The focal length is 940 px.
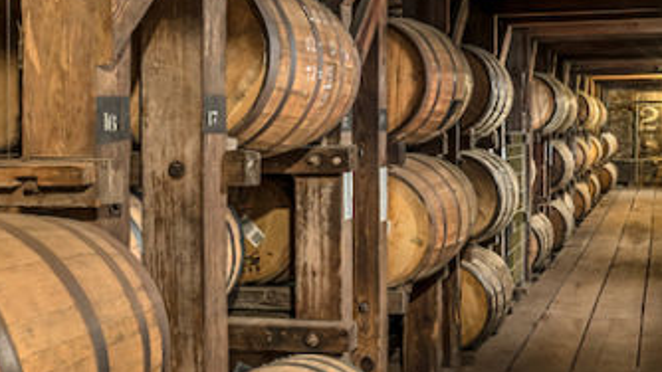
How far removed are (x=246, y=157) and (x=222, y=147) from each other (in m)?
0.09

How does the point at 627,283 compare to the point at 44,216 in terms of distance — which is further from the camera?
the point at 627,283

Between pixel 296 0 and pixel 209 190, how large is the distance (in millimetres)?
1030

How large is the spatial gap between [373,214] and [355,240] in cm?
16

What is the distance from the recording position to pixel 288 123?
11.4 feet

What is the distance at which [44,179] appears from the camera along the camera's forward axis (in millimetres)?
2278

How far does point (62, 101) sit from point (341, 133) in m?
2.03

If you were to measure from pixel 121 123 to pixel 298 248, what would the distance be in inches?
68.5

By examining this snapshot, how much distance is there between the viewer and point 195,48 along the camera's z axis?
9.47ft

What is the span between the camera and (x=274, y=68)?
325 cm

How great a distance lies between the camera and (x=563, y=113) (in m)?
11.8

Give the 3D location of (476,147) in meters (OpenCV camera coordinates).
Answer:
(1.24, -0.33, 7.90)

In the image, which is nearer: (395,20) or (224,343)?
(224,343)

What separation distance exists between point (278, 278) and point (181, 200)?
1435mm

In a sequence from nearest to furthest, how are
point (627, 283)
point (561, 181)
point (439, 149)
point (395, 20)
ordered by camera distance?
point (395, 20) < point (439, 149) < point (627, 283) < point (561, 181)

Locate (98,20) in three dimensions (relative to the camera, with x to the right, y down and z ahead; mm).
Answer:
(-604, -431, 2514)

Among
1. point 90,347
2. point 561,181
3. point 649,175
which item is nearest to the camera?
point 90,347

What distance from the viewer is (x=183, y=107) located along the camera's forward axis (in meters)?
2.91

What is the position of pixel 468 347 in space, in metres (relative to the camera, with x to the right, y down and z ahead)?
(1.05, 1.23, 7.03)

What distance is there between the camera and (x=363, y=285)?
4811mm

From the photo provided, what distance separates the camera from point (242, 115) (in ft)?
10.7

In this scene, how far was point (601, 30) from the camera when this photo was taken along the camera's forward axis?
10.9 m

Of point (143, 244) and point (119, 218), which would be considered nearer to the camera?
point (119, 218)
